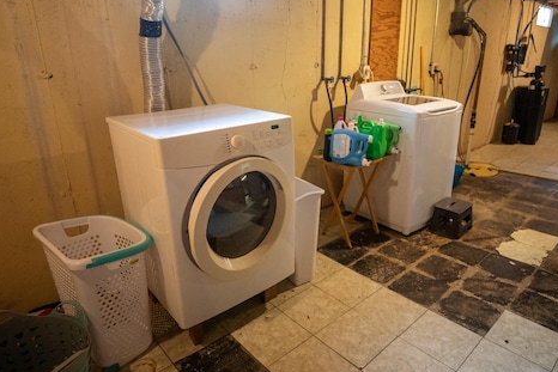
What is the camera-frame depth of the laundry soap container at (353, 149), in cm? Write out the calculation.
Opposite edges: (330, 141), (372, 141)
Physical size across the view ≈ 27.5 cm
Size in pixels = 372 - 330 = 42 px
Focal length ≈ 360 px
Depth = focal length × physical size / size in pixels = 360 × 27.5 / 42 = 235.7 cm
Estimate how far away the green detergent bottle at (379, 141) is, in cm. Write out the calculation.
Opposite edges: (376, 120), (376, 159)
Physical size across the view ≈ 26.9 cm
Size in pixels = 159 - 120 = 39 px
Depth = focal length × physical size / size in pixels = 360 × 26.9 / 39 = 248.3 cm
